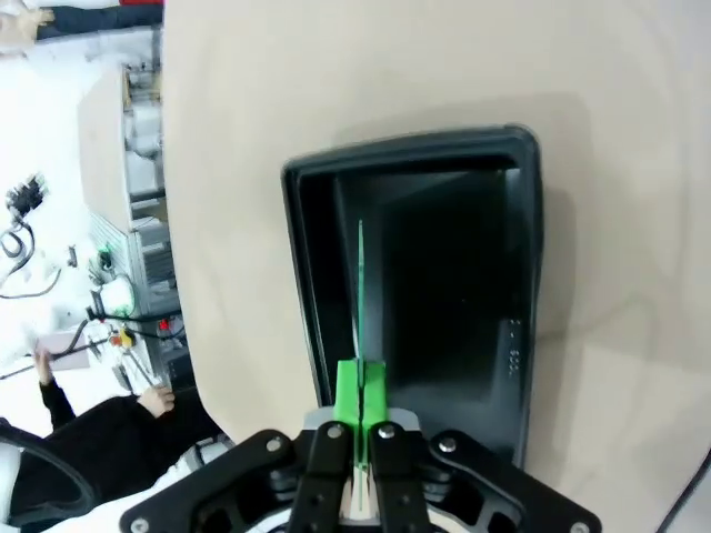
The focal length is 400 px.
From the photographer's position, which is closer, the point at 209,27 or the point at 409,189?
the point at 409,189

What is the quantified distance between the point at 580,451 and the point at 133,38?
3.165 meters

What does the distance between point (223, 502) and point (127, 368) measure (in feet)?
6.234

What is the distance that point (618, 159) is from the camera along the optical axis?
11.9 centimetres

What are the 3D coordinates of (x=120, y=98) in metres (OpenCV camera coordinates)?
(-0.744, -0.562, 1.008)

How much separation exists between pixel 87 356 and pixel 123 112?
1890mm

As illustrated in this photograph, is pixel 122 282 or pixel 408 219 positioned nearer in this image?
pixel 408 219

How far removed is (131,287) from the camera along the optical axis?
4.184 feet

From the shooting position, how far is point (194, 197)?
1.198ft

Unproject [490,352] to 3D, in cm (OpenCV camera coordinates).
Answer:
(6.1, 3.4, 17.1)

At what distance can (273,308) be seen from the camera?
30.8 cm

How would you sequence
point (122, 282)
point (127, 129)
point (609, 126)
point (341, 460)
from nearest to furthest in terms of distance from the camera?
point (341, 460)
point (609, 126)
point (127, 129)
point (122, 282)

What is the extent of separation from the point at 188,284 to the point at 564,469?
1.356 ft

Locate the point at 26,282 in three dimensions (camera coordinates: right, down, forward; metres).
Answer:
(-1.797, 0.032, 1.625)

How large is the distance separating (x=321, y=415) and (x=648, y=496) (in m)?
0.163

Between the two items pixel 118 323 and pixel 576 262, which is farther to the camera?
pixel 118 323

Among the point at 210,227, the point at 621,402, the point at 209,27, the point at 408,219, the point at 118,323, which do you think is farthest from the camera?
the point at 118,323

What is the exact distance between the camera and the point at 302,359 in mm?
299

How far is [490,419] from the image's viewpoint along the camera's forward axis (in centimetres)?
17.9

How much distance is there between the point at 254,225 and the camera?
0.298m

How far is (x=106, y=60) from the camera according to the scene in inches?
80.28

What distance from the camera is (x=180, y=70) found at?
0.336 m

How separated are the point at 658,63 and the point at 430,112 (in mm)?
104
